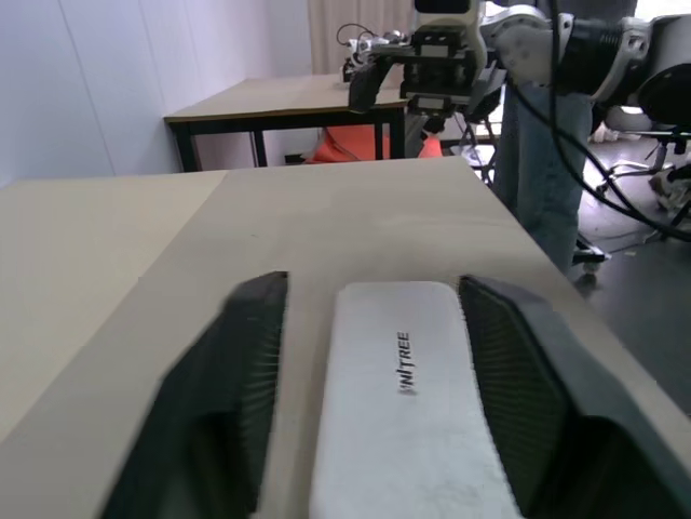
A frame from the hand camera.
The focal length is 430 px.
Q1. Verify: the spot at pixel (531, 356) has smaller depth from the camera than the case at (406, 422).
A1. Yep

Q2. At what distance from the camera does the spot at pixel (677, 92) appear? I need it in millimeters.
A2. About 308 mm

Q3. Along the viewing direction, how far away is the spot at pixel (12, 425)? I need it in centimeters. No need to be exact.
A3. About 24 cm

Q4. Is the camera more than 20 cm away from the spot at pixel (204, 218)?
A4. Yep

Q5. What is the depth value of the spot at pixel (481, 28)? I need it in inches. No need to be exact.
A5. About 13 in

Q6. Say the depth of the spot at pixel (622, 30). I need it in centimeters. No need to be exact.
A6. About 32 cm

